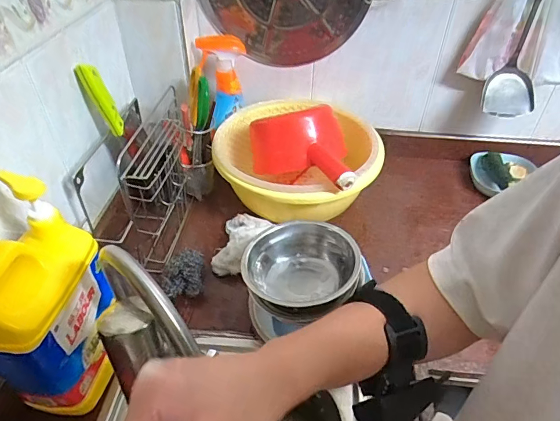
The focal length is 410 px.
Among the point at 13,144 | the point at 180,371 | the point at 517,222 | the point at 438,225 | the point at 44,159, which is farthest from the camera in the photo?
the point at 438,225

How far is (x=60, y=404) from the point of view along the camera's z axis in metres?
0.50

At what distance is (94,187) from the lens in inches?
27.58

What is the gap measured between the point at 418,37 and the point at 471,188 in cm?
33.8

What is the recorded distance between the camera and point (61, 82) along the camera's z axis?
0.60 m

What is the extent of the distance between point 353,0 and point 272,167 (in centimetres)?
33.4

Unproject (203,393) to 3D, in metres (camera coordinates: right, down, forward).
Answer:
(-0.040, 0.097, 0.218)

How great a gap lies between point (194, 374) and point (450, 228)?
689 mm

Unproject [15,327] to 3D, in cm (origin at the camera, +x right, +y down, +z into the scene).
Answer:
(-25.0, 11.1, 39.9)

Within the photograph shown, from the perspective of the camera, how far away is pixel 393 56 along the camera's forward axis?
0.86m

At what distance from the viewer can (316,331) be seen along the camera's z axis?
11.27 inches

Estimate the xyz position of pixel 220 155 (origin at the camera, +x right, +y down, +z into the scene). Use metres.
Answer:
(-0.109, -0.102, 0.764)

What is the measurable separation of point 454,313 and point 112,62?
2.219 feet

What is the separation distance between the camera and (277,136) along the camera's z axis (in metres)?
0.75

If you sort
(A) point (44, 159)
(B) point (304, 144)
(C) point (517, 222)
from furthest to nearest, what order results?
1. (B) point (304, 144)
2. (A) point (44, 159)
3. (C) point (517, 222)

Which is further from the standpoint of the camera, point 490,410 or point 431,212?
point 431,212

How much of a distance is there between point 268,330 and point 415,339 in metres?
0.30

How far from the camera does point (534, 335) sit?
0.887 feet

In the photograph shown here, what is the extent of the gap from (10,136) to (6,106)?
3.6cm

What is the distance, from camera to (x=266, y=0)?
77.2cm

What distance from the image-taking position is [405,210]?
84.2 cm

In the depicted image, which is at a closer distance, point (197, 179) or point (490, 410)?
point (490, 410)

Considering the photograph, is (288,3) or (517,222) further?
(288,3)
